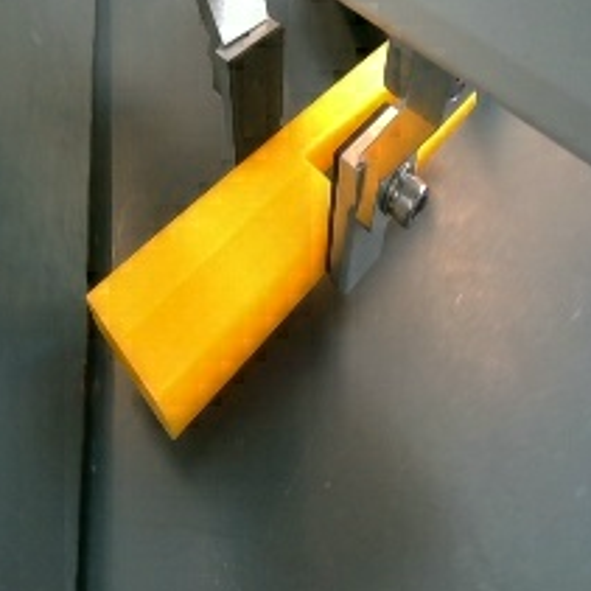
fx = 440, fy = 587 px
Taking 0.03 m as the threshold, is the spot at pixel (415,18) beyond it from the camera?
Yes.
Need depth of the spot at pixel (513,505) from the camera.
0.131 m.
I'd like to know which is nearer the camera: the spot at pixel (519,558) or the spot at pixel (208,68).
The spot at pixel (519,558).
